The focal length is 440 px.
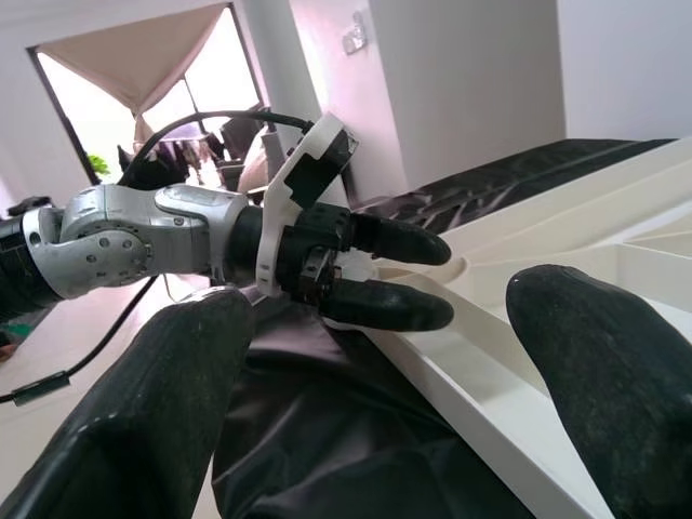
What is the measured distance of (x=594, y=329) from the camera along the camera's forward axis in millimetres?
71

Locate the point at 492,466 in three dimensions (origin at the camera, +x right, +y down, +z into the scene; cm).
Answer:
(6.8, 9.9, 20.0)

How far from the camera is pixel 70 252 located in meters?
0.24

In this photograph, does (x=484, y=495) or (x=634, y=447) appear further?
(x=484, y=495)

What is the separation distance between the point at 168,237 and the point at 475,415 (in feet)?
0.63

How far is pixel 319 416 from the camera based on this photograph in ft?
0.97

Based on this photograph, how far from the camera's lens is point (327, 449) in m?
0.26

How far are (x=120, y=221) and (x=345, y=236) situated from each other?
12.8 cm

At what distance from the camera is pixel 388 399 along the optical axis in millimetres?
285

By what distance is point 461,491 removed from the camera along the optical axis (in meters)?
0.21

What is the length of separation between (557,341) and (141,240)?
235mm

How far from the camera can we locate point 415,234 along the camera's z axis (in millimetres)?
289

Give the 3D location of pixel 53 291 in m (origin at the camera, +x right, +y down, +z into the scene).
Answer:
(-0.166, 0.023, 0.250)

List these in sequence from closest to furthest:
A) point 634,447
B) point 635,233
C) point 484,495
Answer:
point 634,447, point 484,495, point 635,233

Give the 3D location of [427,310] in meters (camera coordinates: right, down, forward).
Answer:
(0.042, 0.030, 0.220)

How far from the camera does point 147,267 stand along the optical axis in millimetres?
258

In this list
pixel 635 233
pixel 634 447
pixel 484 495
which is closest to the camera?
pixel 634 447

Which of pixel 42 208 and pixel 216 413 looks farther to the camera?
pixel 42 208

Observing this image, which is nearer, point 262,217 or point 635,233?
point 262,217

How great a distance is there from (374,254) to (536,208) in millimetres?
156

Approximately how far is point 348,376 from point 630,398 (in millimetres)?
269

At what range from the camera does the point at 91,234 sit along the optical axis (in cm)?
24.5

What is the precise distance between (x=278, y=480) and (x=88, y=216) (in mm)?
185
